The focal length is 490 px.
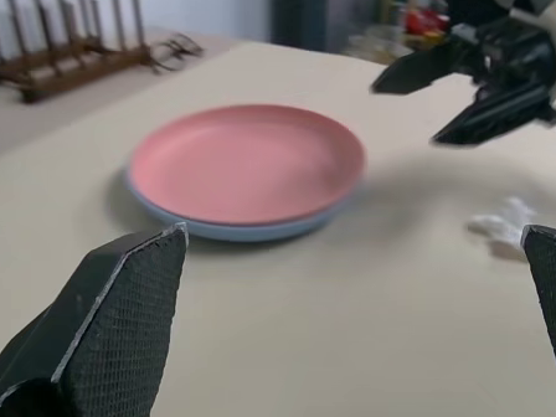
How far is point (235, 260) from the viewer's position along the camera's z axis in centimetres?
33.1

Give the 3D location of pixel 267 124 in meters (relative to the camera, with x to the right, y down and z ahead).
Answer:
(-0.009, -0.082, 0.479)

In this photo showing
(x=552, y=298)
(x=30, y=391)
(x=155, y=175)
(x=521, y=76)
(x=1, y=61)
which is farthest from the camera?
(x=1, y=61)

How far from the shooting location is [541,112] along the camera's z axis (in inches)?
11.75

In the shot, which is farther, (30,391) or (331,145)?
(331,145)

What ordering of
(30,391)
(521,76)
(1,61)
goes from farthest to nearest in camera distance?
(1,61), (521,76), (30,391)

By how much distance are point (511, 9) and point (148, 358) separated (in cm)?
32.3

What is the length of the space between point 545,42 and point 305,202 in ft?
0.647

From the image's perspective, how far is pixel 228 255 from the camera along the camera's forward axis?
335 mm

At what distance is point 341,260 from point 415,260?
5.1 centimetres

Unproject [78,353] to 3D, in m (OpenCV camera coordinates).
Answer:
(-0.025, 0.018, 0.063)

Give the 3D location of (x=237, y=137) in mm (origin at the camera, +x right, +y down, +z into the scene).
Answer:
(-37, -68, 469)

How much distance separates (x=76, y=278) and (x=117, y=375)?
15 mm

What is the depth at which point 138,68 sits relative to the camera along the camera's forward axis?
0.683m

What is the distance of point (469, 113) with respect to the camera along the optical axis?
0.942ft

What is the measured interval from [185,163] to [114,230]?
96mm

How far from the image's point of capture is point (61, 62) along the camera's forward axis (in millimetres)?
688

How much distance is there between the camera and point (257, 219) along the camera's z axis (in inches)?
14.10

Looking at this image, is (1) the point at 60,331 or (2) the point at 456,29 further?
(2) the point at 456,29

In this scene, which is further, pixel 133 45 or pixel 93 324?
pixel 133 45

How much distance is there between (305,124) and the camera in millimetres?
465

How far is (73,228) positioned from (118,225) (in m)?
0.031

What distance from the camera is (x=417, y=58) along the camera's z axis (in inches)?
14.16
